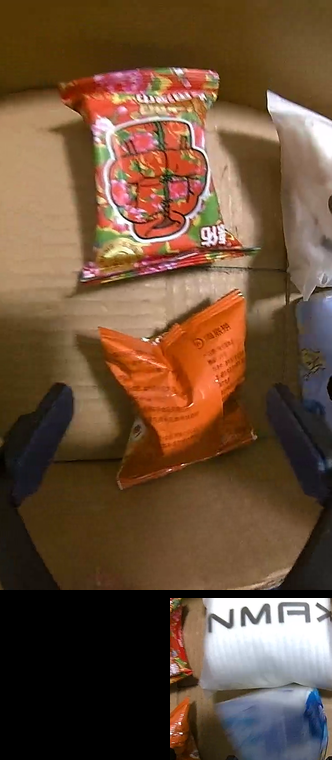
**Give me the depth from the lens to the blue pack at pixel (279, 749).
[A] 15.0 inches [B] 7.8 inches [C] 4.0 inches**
C

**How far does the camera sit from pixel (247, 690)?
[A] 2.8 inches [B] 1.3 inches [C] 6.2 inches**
C

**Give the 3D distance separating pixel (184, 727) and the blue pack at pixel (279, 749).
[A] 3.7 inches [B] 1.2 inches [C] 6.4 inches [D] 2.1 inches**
A

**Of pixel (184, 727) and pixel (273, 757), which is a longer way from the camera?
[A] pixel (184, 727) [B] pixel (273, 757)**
A

